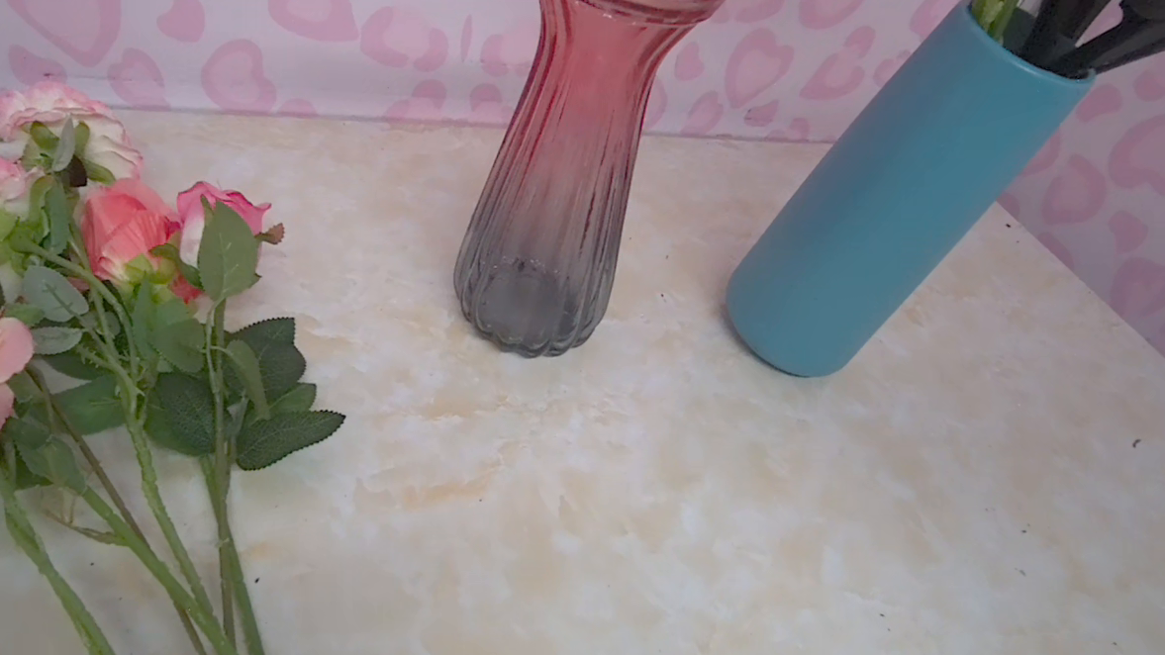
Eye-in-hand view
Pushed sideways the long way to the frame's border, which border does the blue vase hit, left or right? Left
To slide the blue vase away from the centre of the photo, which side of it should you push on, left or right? Left
